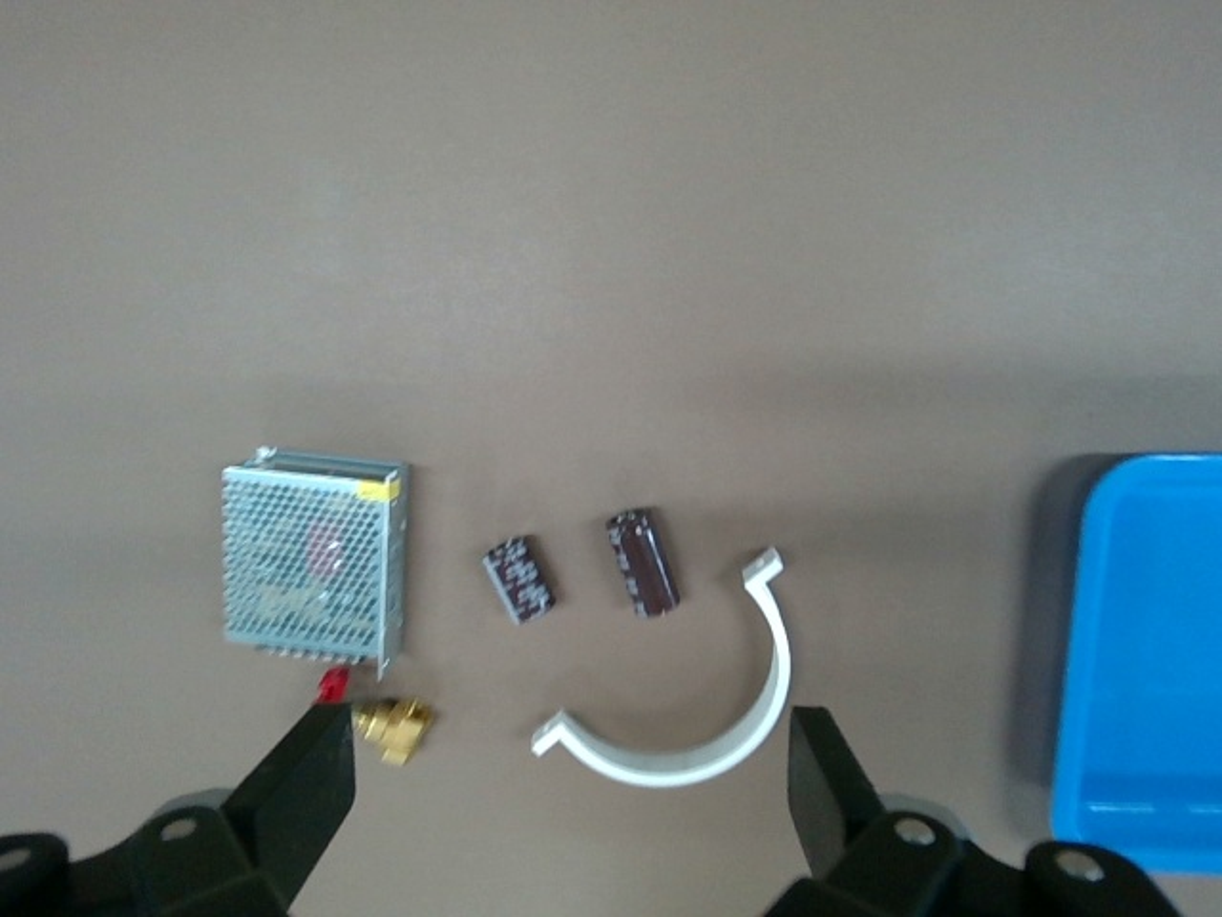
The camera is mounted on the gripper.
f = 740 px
Hey, how wide's the dark brown electrolytic capacitor at (634, 539)?
a. 55 millimetres b. 8 millimetres c. 29 millimetres d. 15 millimetres
c
Estimate the actual length of the dark brown electrolytic capacitor at (634, 539).
a. 115 millimetres b. 65 millimetres c. 37 millimetres d. 21 millimetres
b
From the camera, how far is the dark brown electrolytic capacitor at (634, 539)?
a. 445 millimetres b. 103 millimetres c. 214 millimetres d. 49 millimetres
a
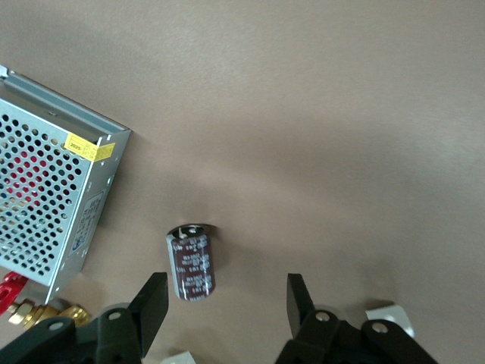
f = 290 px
Hey, how wide's the electrolytic capacitor at (189, 242)?
a. 8 millimetres b. 49 millimetres c. 27 millimetres d. 15 millimetres
c
Estimate the actual length of the electrolytic capacitor at (189, 242).
a. 52 millimetres b. 24 millimetres c. 12 millimetres
a
From the camera, how far is the red handle at (14, 282)?
a. 219 millimetres b. 459 millimetres
a
